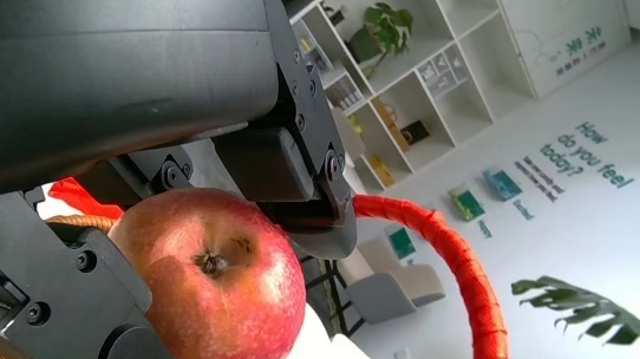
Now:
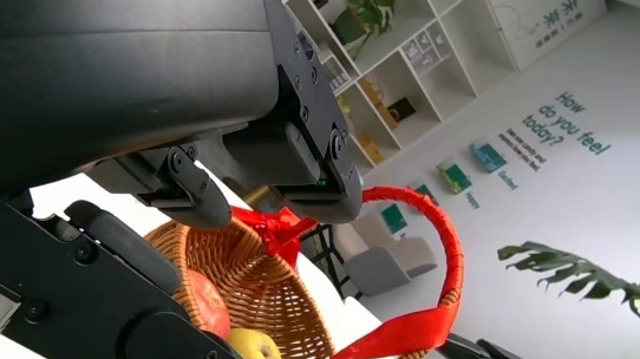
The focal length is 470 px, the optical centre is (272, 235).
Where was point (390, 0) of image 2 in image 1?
[407, 20]
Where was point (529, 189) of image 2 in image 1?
[545, 220]
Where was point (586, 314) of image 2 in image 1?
[603, 358]
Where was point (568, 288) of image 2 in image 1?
[589, 331]
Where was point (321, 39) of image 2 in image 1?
[336, 56]
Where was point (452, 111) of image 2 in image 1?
[467, 136]
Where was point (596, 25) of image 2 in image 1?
[620, 55]
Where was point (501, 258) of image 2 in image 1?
[514, 292]
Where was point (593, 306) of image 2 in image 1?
[615, 352]
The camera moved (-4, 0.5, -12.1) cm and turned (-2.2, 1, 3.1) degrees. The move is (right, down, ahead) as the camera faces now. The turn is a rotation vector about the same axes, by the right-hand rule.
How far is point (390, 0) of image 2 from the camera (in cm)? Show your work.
Match in image 1: (407, 20)
Lens distortion: small
Without the rotation = (407, 20) rotated by (2.2, -1, -3.1) degrees = (388, -8)
Parallax in y = -8 - 0 = -8 px, too small to triangulate
Depth: about 343.7 cm
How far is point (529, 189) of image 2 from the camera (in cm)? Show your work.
Match in image 1: (545, 220)
Lens distortion: small
Without the rotation = (545, 220) rotated by (2.2, -1, -3.1) degrees = (533, 188)
Parallax in x = 533 - 529 = 4 px, too small to triangulate
Depth: about 298.8 cm
